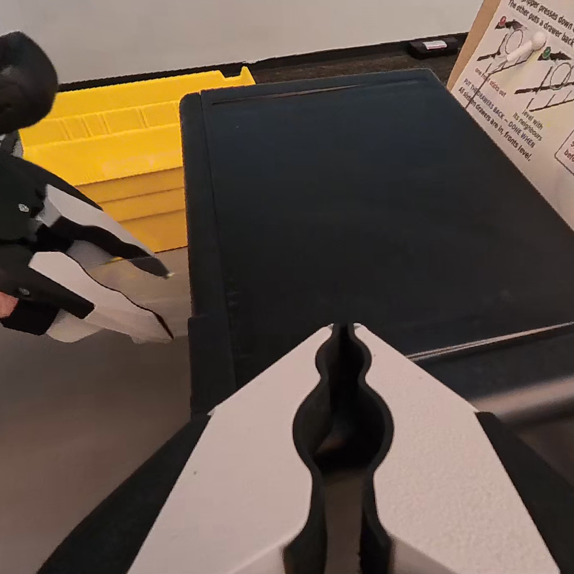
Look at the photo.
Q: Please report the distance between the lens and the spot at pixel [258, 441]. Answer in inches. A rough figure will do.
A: 3 in.
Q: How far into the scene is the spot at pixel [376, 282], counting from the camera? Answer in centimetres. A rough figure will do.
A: 17 cm.
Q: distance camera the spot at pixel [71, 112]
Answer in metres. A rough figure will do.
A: 0.65 m.
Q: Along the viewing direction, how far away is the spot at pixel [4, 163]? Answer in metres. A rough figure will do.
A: 0.31 m.
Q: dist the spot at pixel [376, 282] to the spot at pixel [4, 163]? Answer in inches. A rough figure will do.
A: 10 in.
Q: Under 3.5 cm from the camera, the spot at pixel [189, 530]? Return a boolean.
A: False
